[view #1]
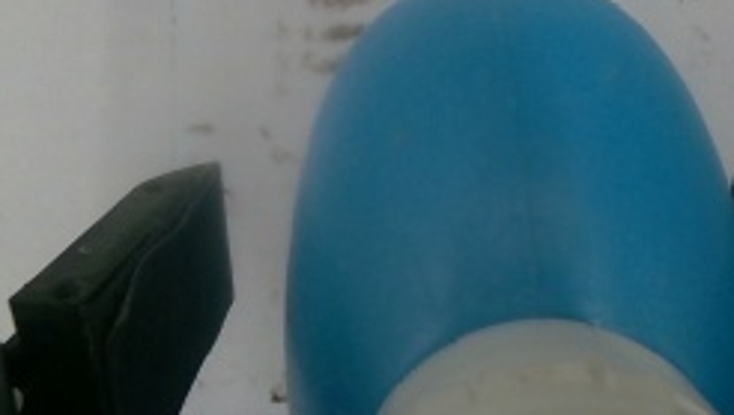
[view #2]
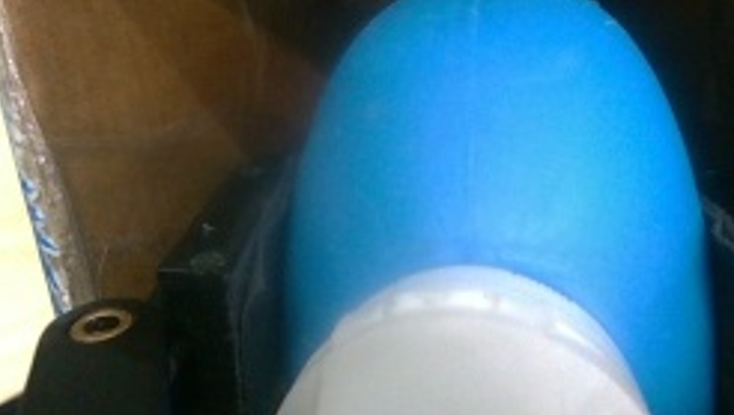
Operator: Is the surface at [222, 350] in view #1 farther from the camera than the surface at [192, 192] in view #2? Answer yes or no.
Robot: Yes.
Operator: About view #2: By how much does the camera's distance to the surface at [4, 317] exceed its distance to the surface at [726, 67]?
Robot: 0.223 m.
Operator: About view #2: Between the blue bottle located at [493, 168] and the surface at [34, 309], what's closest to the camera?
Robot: The blue bottle located at [493, 168].
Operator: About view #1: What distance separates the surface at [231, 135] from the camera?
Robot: 0.233 m.
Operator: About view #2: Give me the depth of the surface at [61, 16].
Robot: 0.090 m.
